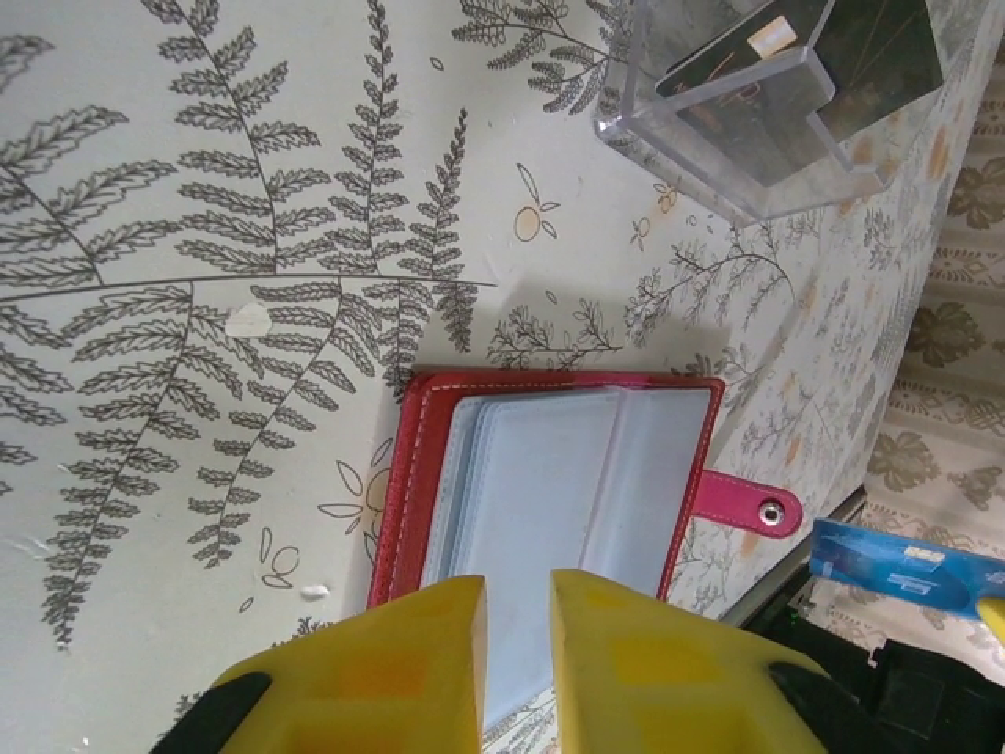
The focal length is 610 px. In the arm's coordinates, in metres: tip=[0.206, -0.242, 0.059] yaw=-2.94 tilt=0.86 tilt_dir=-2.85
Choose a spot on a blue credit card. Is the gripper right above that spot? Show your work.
Blue credit card: at (950, 572)
Where the gripper would land: (343, 497)
Offset right in the image: about 0.133 m
Offset up in the image: about -0.053 m
Image right, in the arm's axes = (cos(yaw), sin(yaw)) = (cos(-2.94), sin(-2.94)) = (-0.980, -0.200)
Image up, in the arm's axes = (-sin(yaw), cos(yaw)) = (0.200, -0.980)
Move = offset right * image right + offset up * image up = 0.133 * (-0.980, -0.200) + (-0.053) * (0.200, -0.980) = (-0.141, 0.025) m
New position = tip + move = (0.206, -0.242) + (-0.141, 0.025) = (0.065, -0.217) m
Distance to move = sqrt((-0.141)^2 + 0.025^2) = 0.143 m
Lined up (within 0.02 m)? 0.143 >= 0.02, so no
